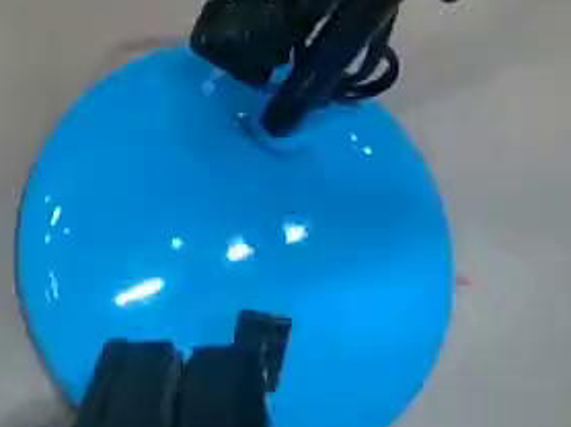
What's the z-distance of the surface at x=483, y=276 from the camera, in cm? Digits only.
28.3
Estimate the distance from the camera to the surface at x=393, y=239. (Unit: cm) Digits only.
26.5
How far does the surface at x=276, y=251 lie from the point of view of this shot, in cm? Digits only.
25.5
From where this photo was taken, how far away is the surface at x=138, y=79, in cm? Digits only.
24.9
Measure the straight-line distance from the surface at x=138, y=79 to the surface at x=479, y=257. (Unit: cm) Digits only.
13.3
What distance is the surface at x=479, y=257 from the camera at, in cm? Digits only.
28.4
